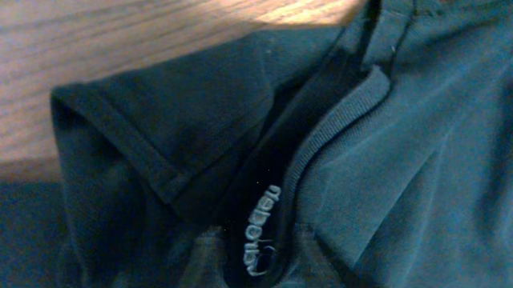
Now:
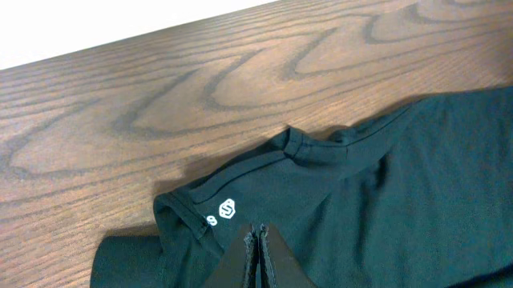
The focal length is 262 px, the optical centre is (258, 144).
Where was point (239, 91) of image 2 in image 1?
out of view
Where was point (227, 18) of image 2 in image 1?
out of view
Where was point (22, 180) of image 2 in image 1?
out of view
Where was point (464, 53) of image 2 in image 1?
out of view
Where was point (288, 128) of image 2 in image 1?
out of view
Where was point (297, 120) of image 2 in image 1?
out of view
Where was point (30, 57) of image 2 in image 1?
out of view
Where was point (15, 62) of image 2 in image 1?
out of view
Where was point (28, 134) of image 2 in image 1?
out of view
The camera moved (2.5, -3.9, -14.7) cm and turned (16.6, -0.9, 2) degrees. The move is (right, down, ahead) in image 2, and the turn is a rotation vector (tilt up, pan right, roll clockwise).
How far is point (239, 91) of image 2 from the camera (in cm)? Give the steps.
In image 1: out of view, so can't triangulate
Depth ≈ 30.4 cm
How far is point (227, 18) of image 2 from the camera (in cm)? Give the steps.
In image 1: out of view, so can't triangulate
Depth ≈ 32.8 cm
